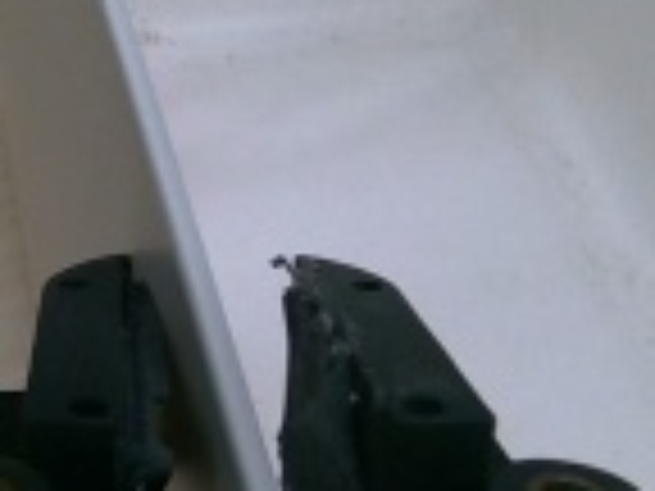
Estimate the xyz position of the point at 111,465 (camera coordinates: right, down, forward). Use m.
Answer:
(-0.017, 0.017, 0.075)

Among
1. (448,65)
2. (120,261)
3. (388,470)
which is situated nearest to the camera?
(388,470)

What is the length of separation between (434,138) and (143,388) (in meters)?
0.22

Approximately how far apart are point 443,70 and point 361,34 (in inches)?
1.07

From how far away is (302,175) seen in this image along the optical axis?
27.7cm

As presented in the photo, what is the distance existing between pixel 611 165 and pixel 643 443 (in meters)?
0.08

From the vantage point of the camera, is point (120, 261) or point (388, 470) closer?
point (388, 470)

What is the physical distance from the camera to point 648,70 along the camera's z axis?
29.3 centimetres

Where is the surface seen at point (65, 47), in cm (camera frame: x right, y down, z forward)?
(-4.2, -3.2, 15.5)

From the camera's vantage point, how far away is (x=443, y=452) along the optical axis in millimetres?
79

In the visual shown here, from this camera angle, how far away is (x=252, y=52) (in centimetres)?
30.0

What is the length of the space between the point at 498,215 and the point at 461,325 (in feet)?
0.13

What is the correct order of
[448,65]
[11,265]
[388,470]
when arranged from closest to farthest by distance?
[388,470] < [11,265] < [448,65]

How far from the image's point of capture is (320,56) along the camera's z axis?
30.5cm

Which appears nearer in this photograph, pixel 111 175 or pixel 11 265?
pixel 111 175

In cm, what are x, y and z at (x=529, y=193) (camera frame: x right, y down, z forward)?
(5.4, -1.4, 28.9)

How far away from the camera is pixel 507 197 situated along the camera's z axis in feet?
0.94

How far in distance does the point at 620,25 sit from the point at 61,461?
258 mm

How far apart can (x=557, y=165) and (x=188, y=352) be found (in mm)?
223

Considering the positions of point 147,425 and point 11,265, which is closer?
point 147,425

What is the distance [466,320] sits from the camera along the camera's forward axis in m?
0.26

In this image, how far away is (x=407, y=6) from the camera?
1.049 ft

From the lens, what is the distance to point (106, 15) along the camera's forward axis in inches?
4.52
